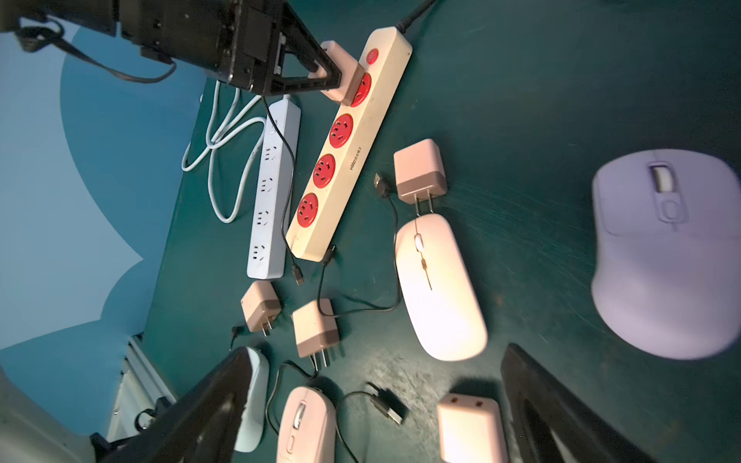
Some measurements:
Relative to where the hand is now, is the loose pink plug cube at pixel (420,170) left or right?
Right.
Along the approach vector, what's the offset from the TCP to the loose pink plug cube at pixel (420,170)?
163 mm.
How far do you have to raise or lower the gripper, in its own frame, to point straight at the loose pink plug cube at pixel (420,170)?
Up by 22 mm.
